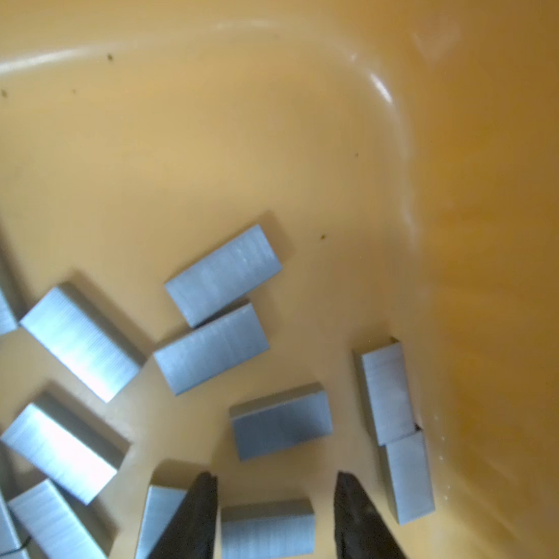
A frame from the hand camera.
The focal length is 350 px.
**Question:** Shift the hand to face the staples seen at (218,279): how much over and up or down?
[A] 12mm left; 51mm down
[B] 12mm left; 51mm up
**Answer:** [B] 12mm left; 51mm up

